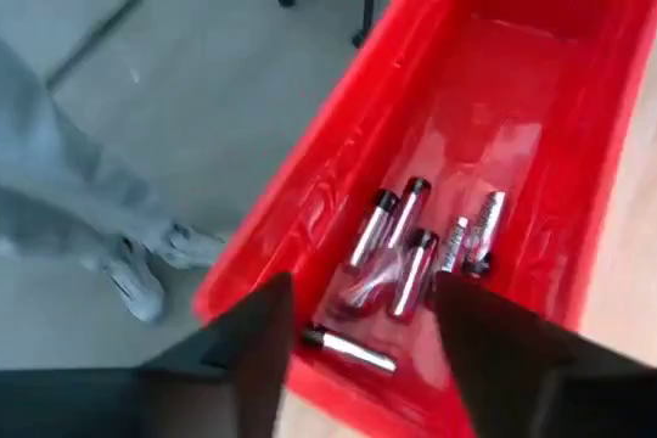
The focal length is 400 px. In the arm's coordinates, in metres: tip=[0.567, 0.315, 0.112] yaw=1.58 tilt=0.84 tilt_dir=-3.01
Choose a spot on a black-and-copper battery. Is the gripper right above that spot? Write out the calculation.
Black-and-copper battery: pixel (377, 225)
Where the gripper would land: (382, 347)
Offset right in the picture ≈ 0.002 m
Offset up in the picture ≈ 0.060 m
Picture right, in the arm's axes = (cos(yaw), sin(yaw)) = (cos(1.58), sin(1.58)) = (-0.009, 1.000)
Picture up, in the arm's axes = (-sin(yaw), cos(yaw)) = (-1.000, -0.009)
Move = offset right × picture right + offset up × picture up = 0.002 × (-0.009, 1.000) + 0.060 × (-1.000, -0.009) = (-0.060, 0.001) m
New position = tip + move = (0.567, 0.315) + (-0.060, 0.001) = (0.507, 0.316) m
Distance to move = √((-0.060)² + 0.001²) = 0.060 m
Lined up (within 0.02 m)? 0.060 ≥ 0.02, so no
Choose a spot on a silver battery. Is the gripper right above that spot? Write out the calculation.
Silver battery: pixel (450, 247)
Where the gripper would land: (382, 347)
Offset right in the picture ≈ 0.038 m
Offset up in the picture ≈ 0.049 m
Picture right, in the arm's axes = (cos(yaw), sin(yaw)) = (cos(1.58), sin(1.58)) = (-0.009, 1.000)
Picture up, in the arm's axes = (-sin(yaw), cos(yaw)) = (-1.000, -0.009)
Move = offset right × picture right + offset up × picture up = 0.038 × (-0.009, 1.000) + 0.049 × (-1.000, -0.009) = (-0.049, 0.038) m
New position = tip + move = (0.567, 0.315) + (-0.049, 0.038) = (0.518, 0.353) m
Distance to move = √((-0.049)² + 0.038²) = 0.062 m
Lined up (within 0.02 m)? 0.062 ≥ 0.02, so no
